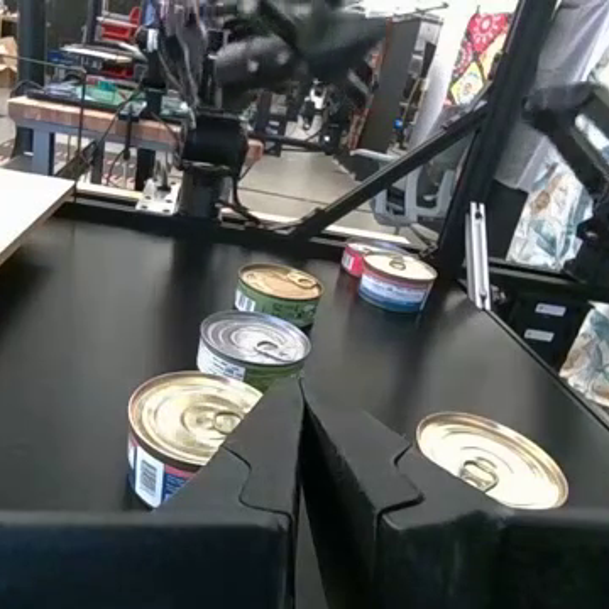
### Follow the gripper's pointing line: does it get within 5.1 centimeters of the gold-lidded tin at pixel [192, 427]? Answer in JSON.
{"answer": false}

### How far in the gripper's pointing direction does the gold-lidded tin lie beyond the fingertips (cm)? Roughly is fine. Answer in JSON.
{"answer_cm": 15}

